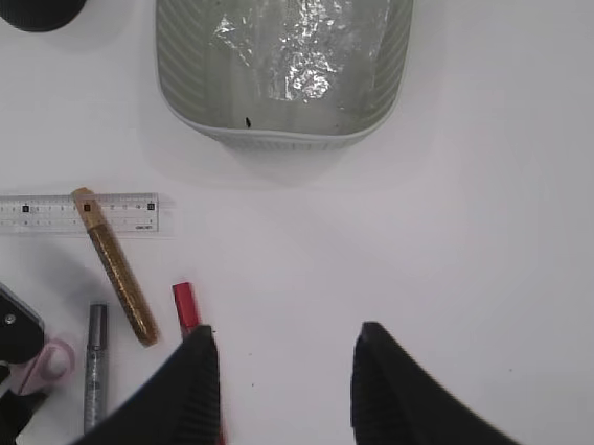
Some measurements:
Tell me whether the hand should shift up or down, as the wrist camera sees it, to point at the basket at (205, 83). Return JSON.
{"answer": "up"}
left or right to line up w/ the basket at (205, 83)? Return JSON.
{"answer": "left"}
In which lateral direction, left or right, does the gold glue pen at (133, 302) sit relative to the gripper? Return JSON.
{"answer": "left"}
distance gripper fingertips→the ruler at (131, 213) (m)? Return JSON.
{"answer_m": 0.303}
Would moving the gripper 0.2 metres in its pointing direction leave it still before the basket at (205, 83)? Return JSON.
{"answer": true}
